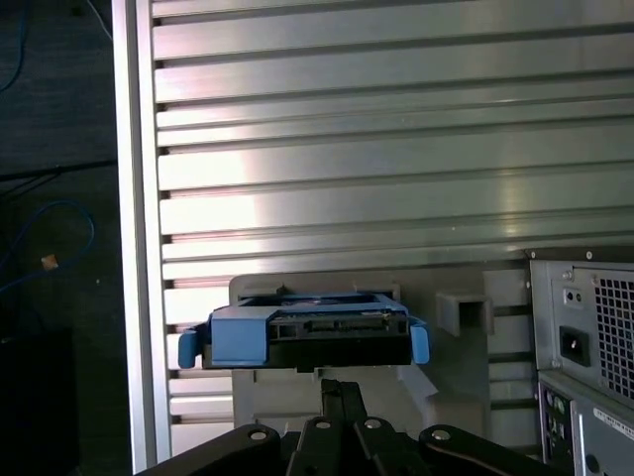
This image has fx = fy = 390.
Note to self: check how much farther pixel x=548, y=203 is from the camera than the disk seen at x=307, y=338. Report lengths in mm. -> 150 millimetres
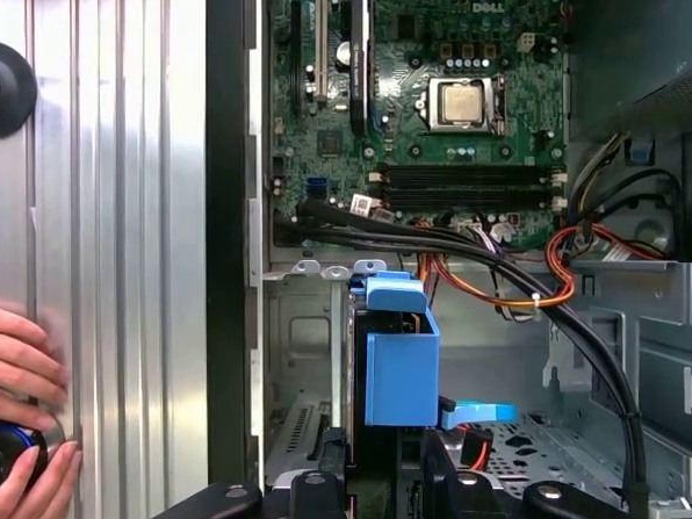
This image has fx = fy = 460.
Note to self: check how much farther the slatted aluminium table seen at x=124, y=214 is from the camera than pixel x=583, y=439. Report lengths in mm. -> 54 millimetres
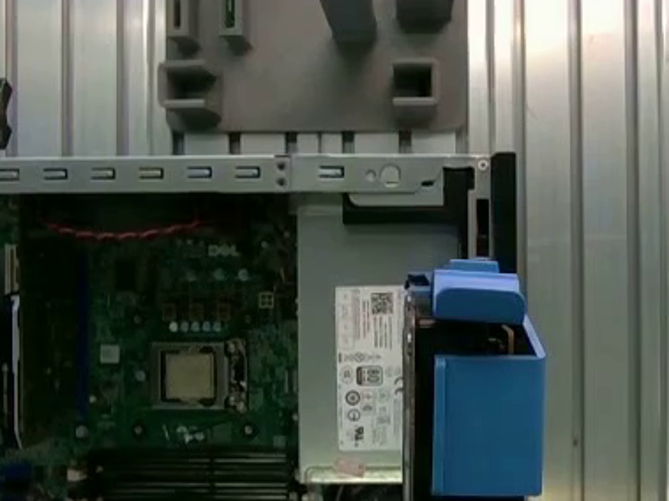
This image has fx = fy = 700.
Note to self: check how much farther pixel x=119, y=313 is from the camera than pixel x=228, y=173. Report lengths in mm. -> 169 millimetres
